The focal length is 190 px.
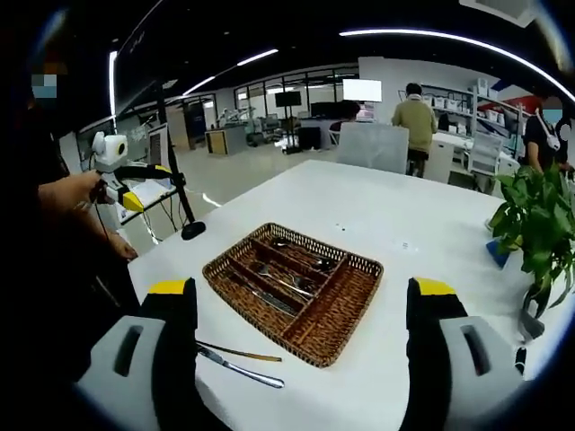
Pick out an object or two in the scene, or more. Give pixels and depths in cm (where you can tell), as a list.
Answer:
- potted plant (531,224)
- tray (346,311): 32.8 cm
- thin gold-coloured utensil (238,353): 25.7 cm

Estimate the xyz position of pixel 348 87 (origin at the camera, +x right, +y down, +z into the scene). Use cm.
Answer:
(80.4, -179.0, 255.6)

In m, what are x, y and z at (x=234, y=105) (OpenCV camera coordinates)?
(-2.271, -3.398, 5.934)

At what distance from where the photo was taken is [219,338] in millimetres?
282

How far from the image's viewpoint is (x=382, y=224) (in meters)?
0.575

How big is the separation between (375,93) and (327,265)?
9.592ft

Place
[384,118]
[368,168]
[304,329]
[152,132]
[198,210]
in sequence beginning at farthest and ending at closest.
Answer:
1. [384,118]
2. [198,210]
3. [368,168]
4. [152,132]
5. [304,329]

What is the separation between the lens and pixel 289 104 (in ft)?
13.186

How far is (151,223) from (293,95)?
3.865 m

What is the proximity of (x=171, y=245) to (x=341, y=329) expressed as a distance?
0.596 m

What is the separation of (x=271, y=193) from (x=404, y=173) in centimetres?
74.3

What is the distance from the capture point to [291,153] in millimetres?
4481

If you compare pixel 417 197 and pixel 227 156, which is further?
pixel 227 156

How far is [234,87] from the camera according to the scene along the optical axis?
592.3 cm

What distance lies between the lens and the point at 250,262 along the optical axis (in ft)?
1.551

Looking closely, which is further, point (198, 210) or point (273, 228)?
point (198, 210)

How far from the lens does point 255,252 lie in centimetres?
50.7

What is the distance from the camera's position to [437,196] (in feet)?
2.303
